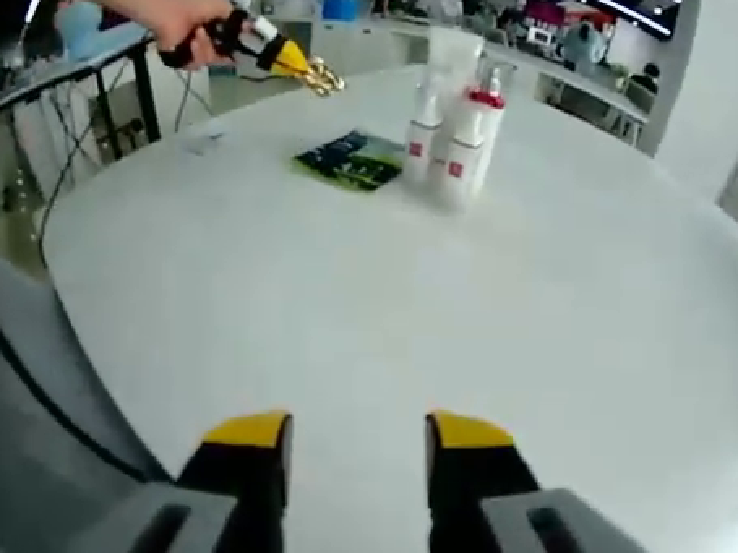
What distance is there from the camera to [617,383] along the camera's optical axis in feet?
0.724

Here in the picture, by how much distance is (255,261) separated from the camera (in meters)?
0.276

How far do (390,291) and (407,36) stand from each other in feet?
9.373

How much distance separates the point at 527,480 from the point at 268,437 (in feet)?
0.237

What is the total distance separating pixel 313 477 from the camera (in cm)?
16.6

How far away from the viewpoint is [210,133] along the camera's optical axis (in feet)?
1.500

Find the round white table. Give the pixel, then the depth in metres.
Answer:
[461,323], 0.254 metres

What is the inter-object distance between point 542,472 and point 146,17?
55.4cm

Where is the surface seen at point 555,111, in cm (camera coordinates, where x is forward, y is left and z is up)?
(81.8, -56.6, 48.7)

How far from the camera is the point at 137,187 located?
1.125ft

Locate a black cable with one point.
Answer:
(7, 355)

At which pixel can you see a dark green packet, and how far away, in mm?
[356,161], 409 mm

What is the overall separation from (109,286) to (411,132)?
337mm

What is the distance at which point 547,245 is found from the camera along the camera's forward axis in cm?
33.6

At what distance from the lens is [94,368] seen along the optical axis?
0.603 feet

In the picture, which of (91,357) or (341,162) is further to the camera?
(341,162)

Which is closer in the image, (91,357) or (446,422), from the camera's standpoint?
(446,422)

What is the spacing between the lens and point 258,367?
0.211 metres

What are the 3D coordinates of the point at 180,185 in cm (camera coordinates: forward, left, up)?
(35.0, 22.4, 10.7)

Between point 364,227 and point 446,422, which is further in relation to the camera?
point 364,227
